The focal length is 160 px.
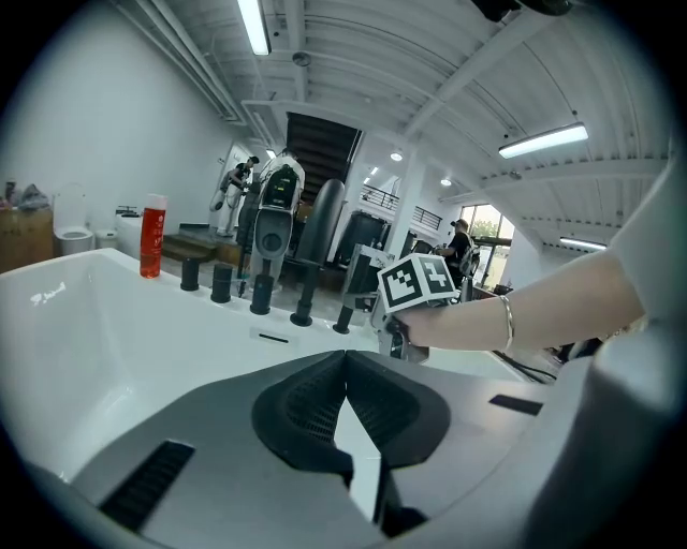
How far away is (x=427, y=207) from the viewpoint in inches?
260.72

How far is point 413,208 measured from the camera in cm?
270.2

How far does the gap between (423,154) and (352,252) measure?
2.334m

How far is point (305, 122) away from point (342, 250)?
276.2 centimetres

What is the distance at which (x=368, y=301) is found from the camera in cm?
29.3

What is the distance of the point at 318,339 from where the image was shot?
15.44 inches

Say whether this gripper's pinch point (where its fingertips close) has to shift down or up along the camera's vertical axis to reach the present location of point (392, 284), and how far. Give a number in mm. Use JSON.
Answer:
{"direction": "up", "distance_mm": 32}

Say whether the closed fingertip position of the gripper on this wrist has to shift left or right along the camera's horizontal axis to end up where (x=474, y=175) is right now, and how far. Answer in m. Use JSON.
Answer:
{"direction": "right", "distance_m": 2.891}

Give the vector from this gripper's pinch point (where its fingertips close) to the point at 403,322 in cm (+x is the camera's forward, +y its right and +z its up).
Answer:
(11.6, 7.7, -2.4)

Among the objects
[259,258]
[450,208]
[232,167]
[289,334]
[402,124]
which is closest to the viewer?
[289,334]

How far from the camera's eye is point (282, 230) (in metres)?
1.469

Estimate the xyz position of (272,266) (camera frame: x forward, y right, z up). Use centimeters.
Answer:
(176.7, -83.9, 3.8)

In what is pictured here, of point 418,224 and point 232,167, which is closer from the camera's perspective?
point 232,167

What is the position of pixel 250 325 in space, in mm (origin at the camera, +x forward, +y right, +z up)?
(350, -229, -135)

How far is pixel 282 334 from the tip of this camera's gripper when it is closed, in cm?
32.3

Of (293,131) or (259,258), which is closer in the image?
(259,258)

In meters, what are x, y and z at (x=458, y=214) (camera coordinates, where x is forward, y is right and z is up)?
(6.594, 5.378, 2.607)

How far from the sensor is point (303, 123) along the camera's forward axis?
8.499ft

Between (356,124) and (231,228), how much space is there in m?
3.282

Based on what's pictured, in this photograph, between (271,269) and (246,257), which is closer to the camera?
(271,269)

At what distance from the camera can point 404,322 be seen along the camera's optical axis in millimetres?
225

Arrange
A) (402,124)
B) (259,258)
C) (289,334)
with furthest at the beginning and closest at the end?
(402,124) > (259,258) > (289,334)

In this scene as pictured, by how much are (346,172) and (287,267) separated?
2.659 metres

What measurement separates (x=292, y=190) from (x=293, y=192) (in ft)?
0.080

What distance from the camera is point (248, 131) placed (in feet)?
10.337

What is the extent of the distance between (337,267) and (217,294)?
2553mm

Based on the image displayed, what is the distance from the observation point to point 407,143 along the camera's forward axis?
8.011ft
